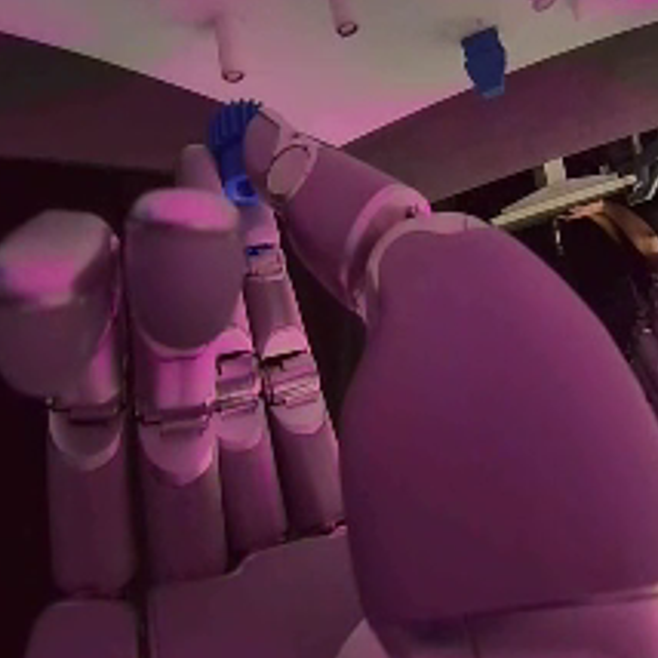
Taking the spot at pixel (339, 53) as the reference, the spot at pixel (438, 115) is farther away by 10.7 centimeters.
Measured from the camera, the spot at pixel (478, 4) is 14.7 centimeters away.
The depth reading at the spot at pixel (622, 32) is 18.1 centimeters.
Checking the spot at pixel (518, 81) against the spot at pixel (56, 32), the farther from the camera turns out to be the spot at pixel (518, 81).
